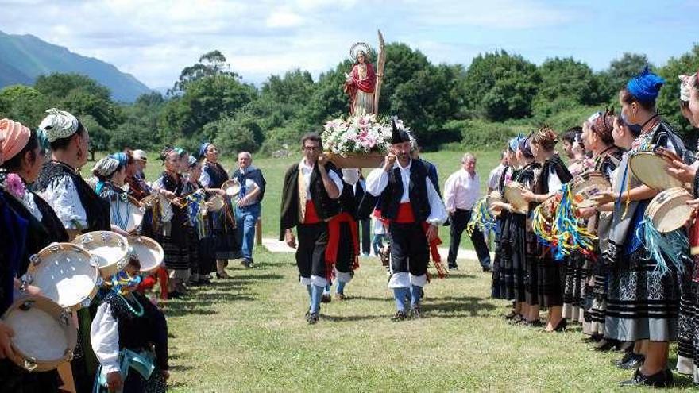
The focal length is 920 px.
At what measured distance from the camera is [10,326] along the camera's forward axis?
12.5 ft

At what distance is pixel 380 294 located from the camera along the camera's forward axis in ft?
41.4

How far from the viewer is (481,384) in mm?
7227

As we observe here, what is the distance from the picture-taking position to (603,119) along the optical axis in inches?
310

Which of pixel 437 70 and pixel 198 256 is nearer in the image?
pixel 198 256

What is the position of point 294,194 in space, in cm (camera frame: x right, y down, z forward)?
(-65, -2, 1078)

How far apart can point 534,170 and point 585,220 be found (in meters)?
1.06

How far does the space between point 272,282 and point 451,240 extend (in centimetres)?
331

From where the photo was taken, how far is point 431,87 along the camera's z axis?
214ft

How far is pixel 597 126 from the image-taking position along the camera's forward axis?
790 cm

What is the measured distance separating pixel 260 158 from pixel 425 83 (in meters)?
12.8

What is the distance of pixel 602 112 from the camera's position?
846 centimetres

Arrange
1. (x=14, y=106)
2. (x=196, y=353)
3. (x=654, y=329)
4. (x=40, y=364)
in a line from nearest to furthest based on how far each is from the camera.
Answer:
(x=40, y=364)
(x=654, y=329)
(x=196, y=353)
(x=14, y=106)

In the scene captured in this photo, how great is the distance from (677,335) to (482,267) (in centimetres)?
883

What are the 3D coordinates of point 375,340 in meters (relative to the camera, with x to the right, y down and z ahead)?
(0.26, 1.46, 9.27)

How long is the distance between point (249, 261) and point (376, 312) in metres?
5.60

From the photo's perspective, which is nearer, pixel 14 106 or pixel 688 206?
pixel 688 206

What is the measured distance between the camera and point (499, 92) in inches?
2633

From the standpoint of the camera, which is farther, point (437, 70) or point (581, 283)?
point (437, 70)

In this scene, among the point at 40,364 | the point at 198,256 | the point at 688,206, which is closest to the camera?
the point at 40,364

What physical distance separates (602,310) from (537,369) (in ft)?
3.08

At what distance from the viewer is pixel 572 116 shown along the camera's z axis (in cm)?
5344

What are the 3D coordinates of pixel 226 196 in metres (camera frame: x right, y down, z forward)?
(-1.94, 0.00, 14.47)
